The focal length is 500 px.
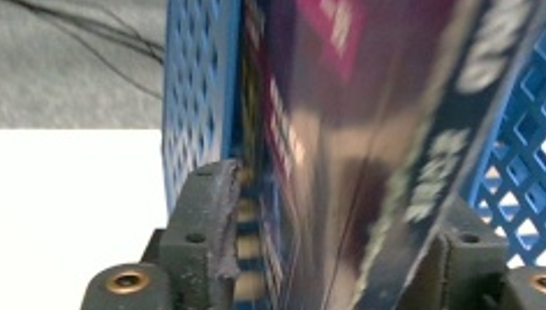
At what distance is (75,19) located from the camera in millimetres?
1437

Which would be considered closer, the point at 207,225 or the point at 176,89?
the point at 207,225

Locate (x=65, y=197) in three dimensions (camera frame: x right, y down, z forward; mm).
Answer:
(-113, 23, 271)

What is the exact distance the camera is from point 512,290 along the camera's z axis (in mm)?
71

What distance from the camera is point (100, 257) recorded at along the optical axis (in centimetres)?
24.8

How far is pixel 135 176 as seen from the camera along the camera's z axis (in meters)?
0.290

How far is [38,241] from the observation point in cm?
24.8

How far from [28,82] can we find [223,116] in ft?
4.106

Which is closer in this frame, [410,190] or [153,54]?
[410,190]

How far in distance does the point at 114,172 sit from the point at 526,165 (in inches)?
8.67

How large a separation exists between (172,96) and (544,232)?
18.9cm

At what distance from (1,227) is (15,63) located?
45.67 inches

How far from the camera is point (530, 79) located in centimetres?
24.5

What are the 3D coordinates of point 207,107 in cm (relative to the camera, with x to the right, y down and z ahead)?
(-2.0, -1.4, 15.6)

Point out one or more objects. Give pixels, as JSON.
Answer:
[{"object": "thin book", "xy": [380, 75]}]

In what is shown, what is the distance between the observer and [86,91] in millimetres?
1232

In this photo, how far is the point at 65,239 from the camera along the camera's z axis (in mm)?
253

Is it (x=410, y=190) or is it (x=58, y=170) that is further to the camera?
(x=58, y=170)
